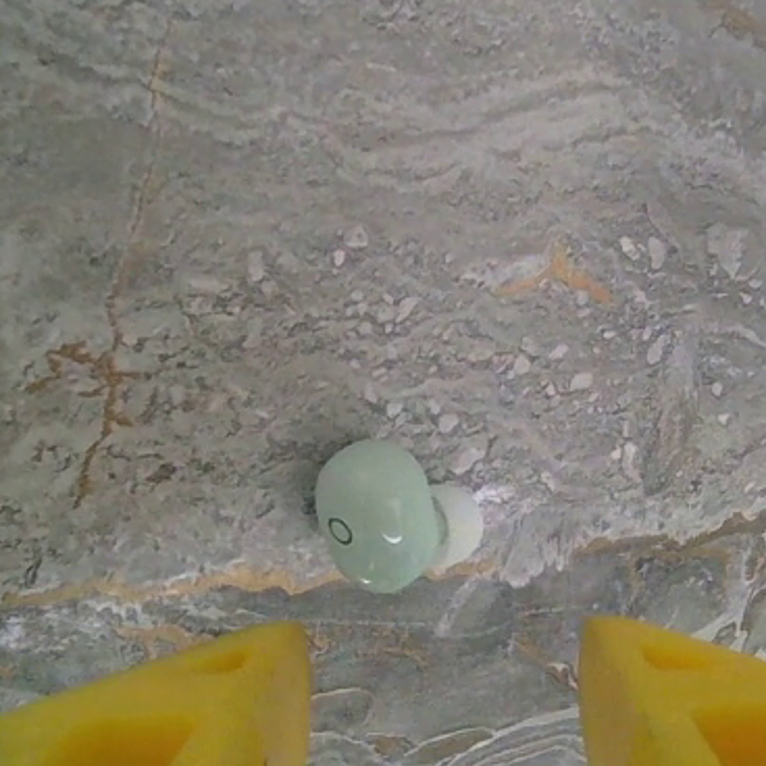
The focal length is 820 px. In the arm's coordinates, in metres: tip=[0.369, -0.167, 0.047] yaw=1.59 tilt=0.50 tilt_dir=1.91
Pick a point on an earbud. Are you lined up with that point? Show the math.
Earbud: pixel (379, 513)
Where the gripper would land: (374, 580)
Offset right in the picture ≈ 0.001 m
Offset up in the picture ≈ 0.009 m
Picture right, in the arm's axes = (cos(yaw), sin(yaw)) = (cos(1.59), sin(1.59)) = (-0.019, 1.000)
Picture up, in the arm's axes = (-sin(yaw), cos(yaw)) = (-1.000, -0.019)
Move = offset right × picture right + offset up × picture up = 0.001 × (-0.019, 1.000) + 0.009 × (-1.000, -0.019) = (-0.009, 0.001) m
Target = tip + move = (0.369, -0.167) + (-0.009, 0.001) = (0.360, -0.166) m
Length of the move = √((-0.009)² + 0.001²) = 0.009 m
Lined up (within 0.02 m)? 0.009 < 0.02, so yes
